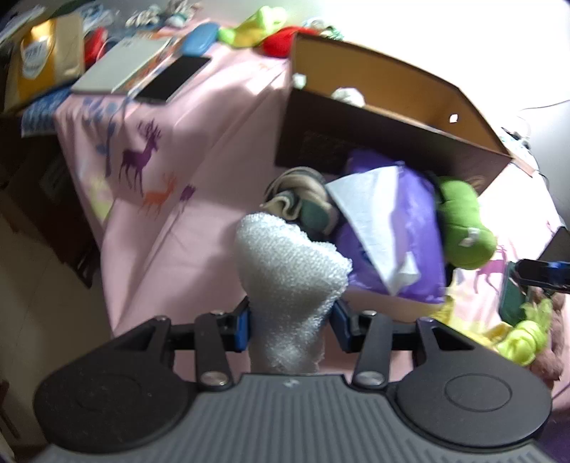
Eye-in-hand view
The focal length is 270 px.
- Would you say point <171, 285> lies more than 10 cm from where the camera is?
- yes
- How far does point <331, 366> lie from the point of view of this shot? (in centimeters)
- 20.0 cm
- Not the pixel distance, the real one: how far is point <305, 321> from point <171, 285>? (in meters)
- 0.144 m
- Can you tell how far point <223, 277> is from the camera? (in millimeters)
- 223 mm
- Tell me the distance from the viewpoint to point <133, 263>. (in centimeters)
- 26.7 cm
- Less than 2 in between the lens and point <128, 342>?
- no
